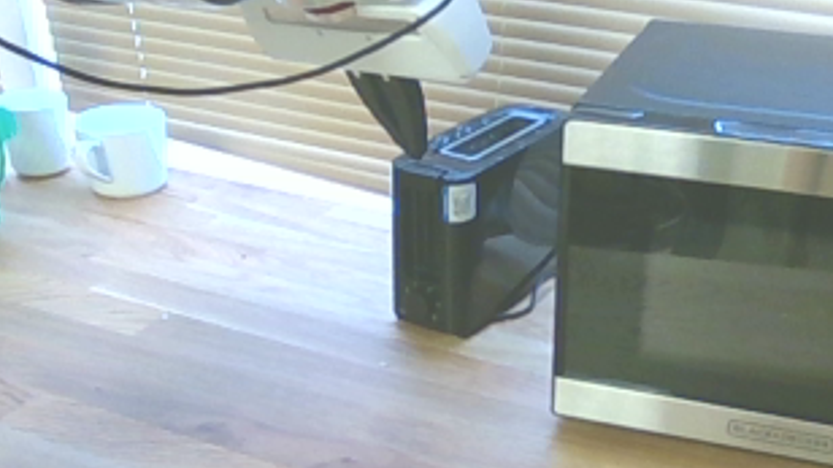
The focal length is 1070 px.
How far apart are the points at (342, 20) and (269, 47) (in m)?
0.090
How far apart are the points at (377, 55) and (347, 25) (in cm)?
2.8
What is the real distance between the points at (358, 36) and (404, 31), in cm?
4.5
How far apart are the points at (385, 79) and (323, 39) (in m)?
0.052
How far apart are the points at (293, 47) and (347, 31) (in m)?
0.065
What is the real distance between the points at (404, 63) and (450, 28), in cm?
6.6
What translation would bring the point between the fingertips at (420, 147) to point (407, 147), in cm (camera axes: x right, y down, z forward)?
-1.0, 0.2, -1.0
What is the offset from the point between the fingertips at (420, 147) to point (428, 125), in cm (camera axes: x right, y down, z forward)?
0.8, -1.4, -1.7
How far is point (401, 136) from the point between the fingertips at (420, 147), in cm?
2.4
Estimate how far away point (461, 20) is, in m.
0.699
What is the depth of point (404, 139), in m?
0.841
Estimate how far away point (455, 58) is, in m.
0.715
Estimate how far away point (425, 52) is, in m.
0.728
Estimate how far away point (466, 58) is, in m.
0.712
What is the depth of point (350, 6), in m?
0.717
